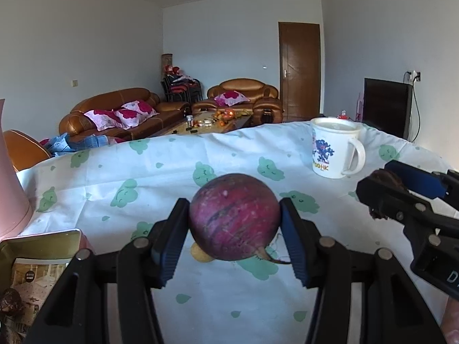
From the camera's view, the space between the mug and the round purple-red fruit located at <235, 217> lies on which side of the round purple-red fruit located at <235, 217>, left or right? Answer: Right.
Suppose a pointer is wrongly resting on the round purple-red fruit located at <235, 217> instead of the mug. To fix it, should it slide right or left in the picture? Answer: Right.
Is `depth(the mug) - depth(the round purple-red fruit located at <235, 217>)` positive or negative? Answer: Positive.
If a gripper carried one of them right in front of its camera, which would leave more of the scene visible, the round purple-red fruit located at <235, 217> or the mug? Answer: The round purple-red fruit.
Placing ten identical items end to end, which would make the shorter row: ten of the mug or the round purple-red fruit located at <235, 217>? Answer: The round purple-red fruit.
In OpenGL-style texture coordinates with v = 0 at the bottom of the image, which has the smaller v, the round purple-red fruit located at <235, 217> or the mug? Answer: The round purple-red fruit.
